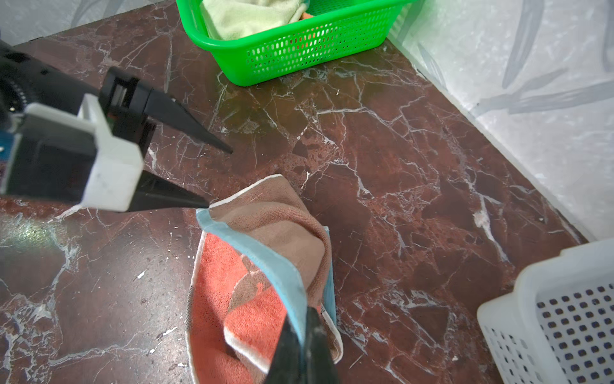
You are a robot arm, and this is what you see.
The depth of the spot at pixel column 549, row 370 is 5.7 inches.
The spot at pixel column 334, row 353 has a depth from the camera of 9.2 inches.
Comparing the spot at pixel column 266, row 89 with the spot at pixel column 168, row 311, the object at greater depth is the spot at pixel column 266, row 89.
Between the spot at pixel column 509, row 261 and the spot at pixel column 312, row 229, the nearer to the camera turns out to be the spot at pixel column 312, row 229.
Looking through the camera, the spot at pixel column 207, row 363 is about 8.2 inches away.
